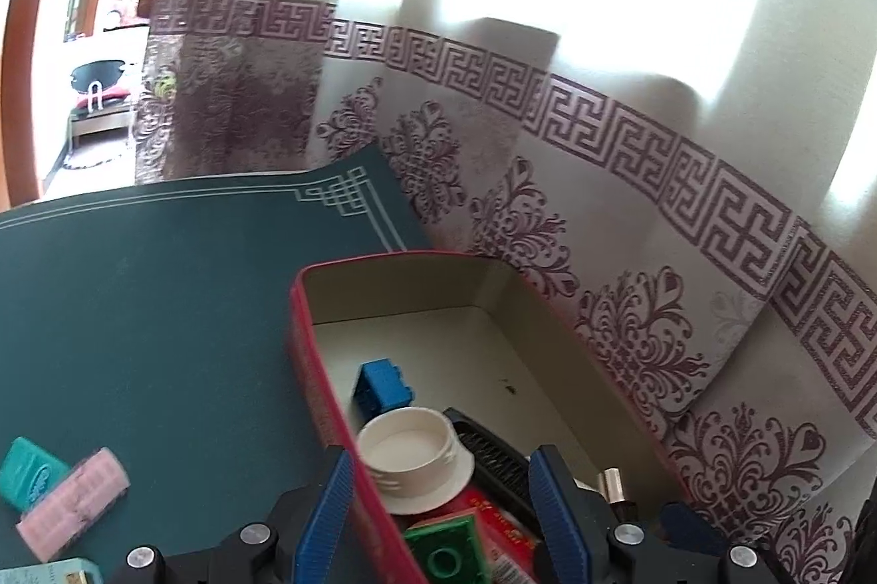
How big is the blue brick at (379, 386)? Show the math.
True size ≈ 3.1 cm
Endpoints: (369, 361), (389, 411)
Apparent size = √((389 - 369)² + (411 - 361)²) = 54 px
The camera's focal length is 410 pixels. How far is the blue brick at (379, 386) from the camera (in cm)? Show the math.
Distance = focal length · true size / apparent size = 410 · 3.1 / 54 = 23.5 cm
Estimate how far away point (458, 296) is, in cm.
33.7
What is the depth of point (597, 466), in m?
0.275
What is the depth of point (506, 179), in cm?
28.7
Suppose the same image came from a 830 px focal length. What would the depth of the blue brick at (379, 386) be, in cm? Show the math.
Distance = focal length · true size / apparent size = 830 · 3.1 / 54 = 47.6 cm
